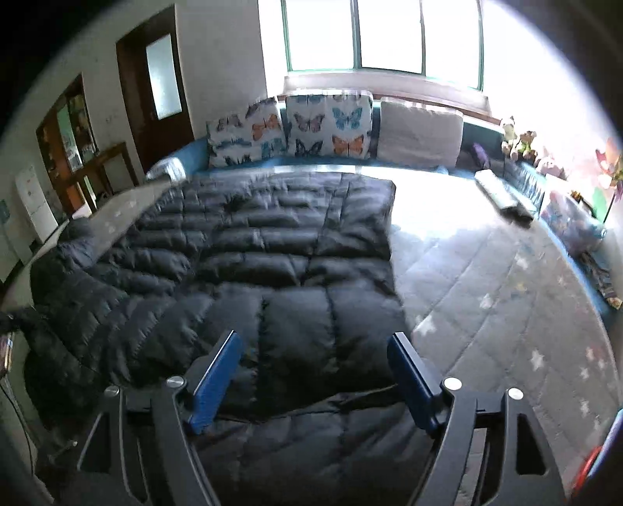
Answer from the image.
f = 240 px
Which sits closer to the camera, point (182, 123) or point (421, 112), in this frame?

point (421, 112)

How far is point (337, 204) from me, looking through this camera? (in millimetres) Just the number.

282

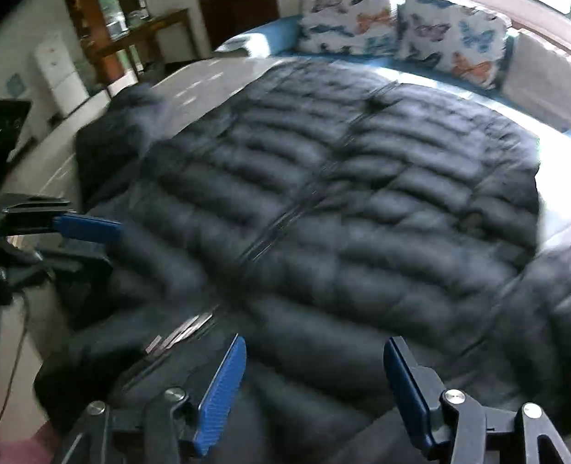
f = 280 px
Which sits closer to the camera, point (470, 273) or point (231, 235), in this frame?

point (470, 273)

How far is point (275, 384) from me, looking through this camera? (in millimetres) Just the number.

165

